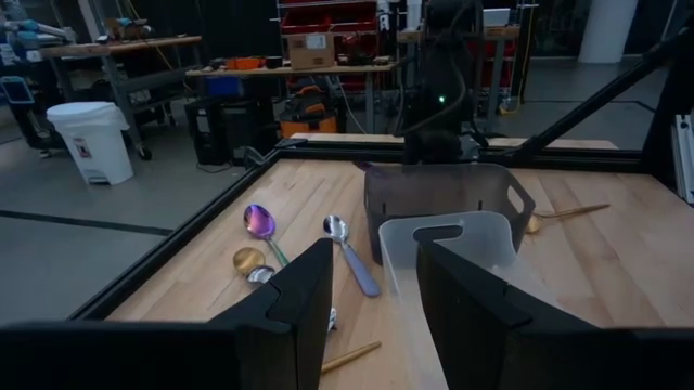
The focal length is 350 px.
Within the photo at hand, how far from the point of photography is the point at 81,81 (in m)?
3.526

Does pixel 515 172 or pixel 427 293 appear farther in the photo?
pixel 515 172

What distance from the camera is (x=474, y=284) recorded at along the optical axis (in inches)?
2.95

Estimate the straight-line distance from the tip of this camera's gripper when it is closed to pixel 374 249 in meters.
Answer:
0.331

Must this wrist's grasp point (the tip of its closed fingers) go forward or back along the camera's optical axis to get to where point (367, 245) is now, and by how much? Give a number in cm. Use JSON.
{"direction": "forward", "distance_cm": 36.8}

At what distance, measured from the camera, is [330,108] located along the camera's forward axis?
2937 millimetres

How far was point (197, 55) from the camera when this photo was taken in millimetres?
3564

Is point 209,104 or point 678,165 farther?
point 209,104

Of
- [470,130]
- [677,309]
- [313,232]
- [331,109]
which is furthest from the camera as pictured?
[331,109]

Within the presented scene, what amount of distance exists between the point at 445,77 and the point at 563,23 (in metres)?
5.758

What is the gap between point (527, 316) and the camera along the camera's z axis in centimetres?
6.1

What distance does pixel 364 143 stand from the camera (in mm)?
791

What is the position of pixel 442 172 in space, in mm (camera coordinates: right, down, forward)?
(140, -38, 523)

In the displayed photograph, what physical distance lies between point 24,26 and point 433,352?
14.711 ft

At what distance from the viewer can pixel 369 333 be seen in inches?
13.61

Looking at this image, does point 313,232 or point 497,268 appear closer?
point 497,268

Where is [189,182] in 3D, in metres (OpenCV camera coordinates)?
(-1.294, -0.128, 2.830)

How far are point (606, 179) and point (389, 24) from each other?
9.390 ft

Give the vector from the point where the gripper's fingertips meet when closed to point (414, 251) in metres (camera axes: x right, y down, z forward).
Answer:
(0.065, 0.042, 0.293)

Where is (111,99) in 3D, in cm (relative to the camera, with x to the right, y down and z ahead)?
(-229.8, -95.9, 335.6)

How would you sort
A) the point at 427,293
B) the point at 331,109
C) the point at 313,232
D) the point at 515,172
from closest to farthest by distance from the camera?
the point at 427,293 < the point at 313,232 < the point at 515,172 < the point at 331,109

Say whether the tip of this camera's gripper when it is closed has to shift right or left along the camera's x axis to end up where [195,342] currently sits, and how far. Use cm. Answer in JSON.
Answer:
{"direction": "left", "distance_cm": 2.5}

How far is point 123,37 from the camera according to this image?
350.8cm

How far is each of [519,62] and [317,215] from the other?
367.6 cm

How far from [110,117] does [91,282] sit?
1.549 m

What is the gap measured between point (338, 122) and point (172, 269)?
2642mm

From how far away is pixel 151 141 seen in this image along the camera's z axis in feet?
12.635
